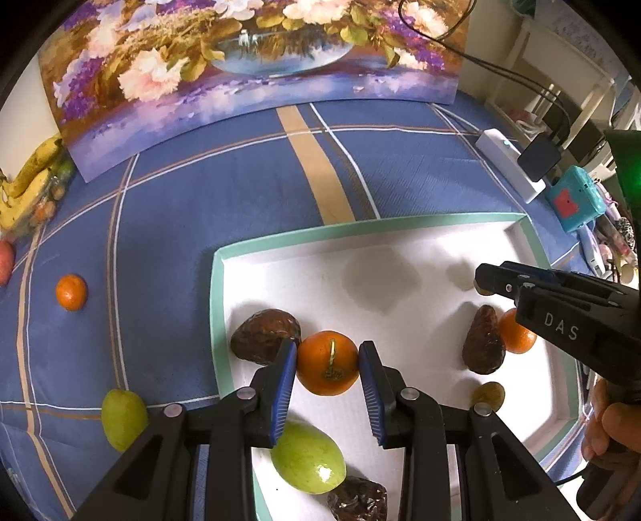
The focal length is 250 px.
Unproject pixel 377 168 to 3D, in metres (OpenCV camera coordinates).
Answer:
(0.050, -0.108, 0.212)

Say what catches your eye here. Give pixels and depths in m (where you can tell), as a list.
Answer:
- green fruit [123,419]
- flower painting [240,68]
- small brownish-green fruit [489,395]: 0.131 m
- orange [327,363]: 0.106 m

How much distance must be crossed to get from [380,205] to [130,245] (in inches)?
8.92

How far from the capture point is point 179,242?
0.174 metres

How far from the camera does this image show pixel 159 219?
181 mm

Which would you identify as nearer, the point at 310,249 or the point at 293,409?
the point at 293,409

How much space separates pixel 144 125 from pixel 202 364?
0.933 ft

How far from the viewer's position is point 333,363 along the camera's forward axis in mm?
106

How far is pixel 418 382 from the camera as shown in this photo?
153 mm

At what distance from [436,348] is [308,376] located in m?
0.104

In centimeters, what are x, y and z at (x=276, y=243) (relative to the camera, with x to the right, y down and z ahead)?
(-3.1, -2.5, 15.7)

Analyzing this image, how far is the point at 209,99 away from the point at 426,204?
0.270 metres

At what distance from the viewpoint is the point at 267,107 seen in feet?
0.801

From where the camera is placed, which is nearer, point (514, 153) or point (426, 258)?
point (426, 258)

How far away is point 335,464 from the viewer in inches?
4.18

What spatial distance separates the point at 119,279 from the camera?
0.160 m

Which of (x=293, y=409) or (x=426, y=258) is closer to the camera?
(x=293, y=409)

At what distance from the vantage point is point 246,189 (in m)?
0.193
